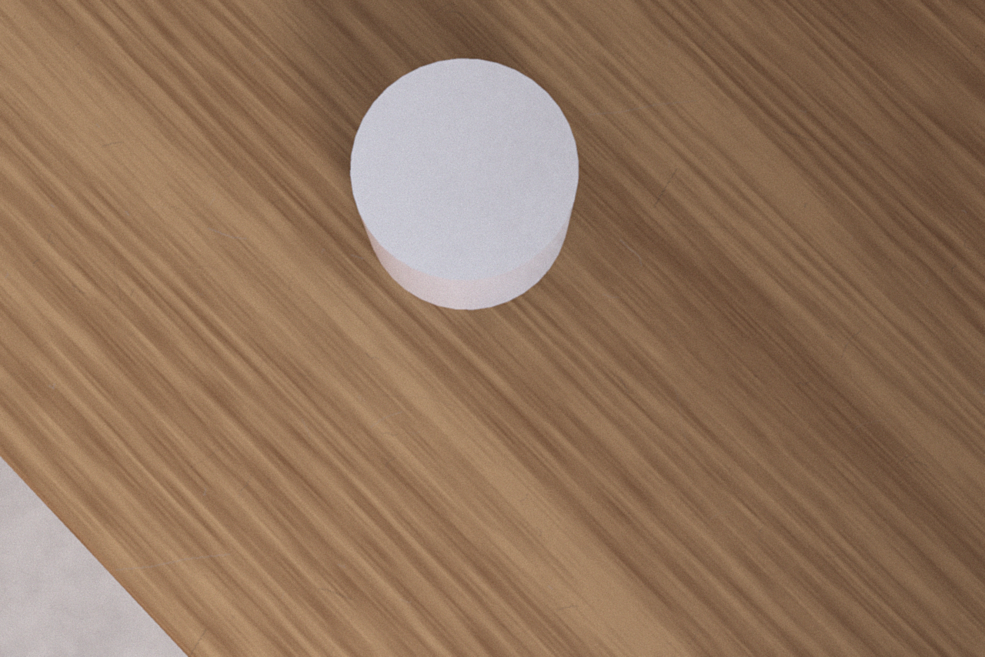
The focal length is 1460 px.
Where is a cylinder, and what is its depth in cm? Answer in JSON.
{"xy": [465, 181], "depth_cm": 34.6}
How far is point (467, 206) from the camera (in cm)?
34.5
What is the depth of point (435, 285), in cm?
35.4
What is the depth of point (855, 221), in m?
0.388
